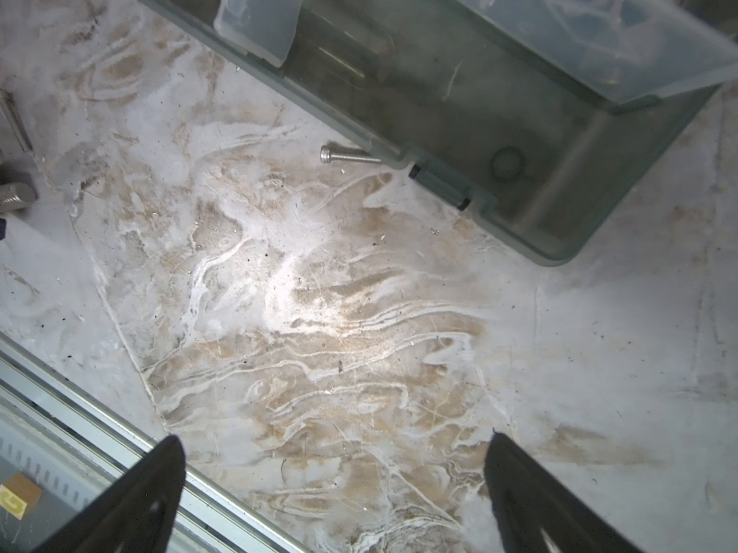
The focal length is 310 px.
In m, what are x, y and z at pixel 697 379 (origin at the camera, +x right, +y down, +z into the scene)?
(0.165, 0.049, 0.177)

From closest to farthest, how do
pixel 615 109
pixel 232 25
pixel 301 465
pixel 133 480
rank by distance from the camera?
pixel 133 480, pixel 232 25, pixel 615 109, pixel 301 465

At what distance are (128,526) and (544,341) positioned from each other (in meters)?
0.189

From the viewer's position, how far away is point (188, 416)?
0.745 feet

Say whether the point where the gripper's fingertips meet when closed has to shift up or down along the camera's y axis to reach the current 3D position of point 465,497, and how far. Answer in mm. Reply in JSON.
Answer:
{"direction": "down", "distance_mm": 86}

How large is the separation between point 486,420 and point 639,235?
12.1 centimetres

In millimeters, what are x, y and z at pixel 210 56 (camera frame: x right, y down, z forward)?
(-87, -112, 160)

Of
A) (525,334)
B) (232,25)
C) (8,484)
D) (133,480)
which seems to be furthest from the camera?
(8,484)

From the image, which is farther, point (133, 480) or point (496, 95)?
point (496, 95)

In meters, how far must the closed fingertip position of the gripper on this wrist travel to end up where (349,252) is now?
0.107

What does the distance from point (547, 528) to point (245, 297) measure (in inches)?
6.91

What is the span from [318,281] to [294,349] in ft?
0.155

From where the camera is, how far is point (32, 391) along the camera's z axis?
0.244 metres

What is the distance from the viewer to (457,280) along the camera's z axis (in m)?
0.178

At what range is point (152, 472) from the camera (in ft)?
0.237

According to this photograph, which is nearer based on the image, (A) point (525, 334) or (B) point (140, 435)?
(A) point (525, 334)

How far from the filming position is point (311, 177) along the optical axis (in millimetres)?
172

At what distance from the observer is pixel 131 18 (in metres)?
0.159

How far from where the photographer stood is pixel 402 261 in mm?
178

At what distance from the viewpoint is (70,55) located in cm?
16.8

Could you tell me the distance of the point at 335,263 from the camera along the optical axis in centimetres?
18.3

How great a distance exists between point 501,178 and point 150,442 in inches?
12.26

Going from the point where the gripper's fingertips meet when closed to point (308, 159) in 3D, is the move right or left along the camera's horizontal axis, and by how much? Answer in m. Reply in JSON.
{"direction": "left", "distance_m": 0.023}

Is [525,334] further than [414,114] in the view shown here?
Yes

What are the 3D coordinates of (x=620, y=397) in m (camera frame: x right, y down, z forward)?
(0.135, 0.062, 0.184)

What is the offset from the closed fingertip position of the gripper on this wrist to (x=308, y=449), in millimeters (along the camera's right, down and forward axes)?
(-33, 66, 126)

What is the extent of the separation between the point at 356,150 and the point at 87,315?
23.2cm
